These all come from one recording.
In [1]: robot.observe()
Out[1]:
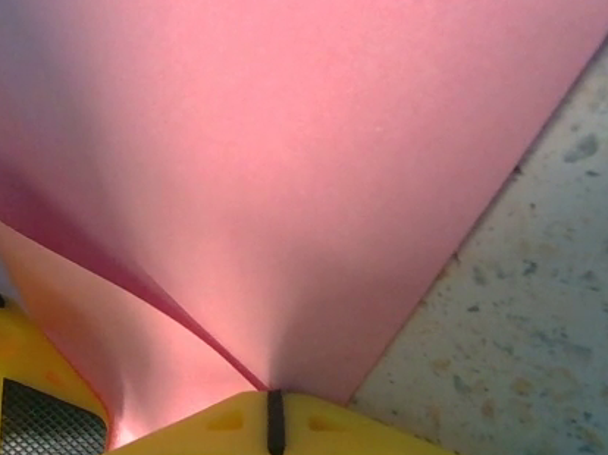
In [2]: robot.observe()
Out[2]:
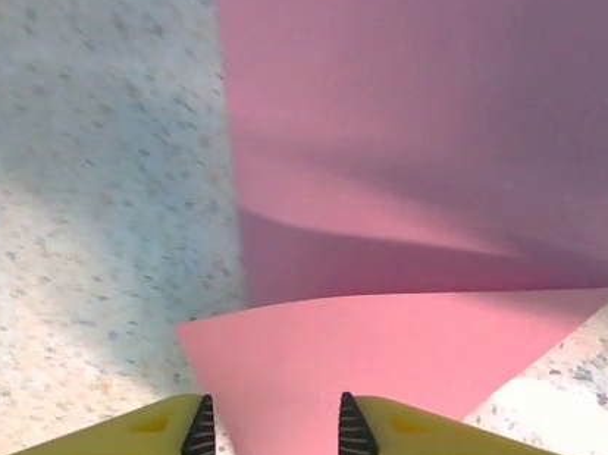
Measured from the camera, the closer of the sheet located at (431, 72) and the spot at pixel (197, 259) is the sheet located at (431, 72).
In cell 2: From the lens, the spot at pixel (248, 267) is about 167 mm away.
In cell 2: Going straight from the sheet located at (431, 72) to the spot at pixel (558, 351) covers 64 mm.
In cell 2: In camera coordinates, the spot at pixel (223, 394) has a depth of 182 mm.
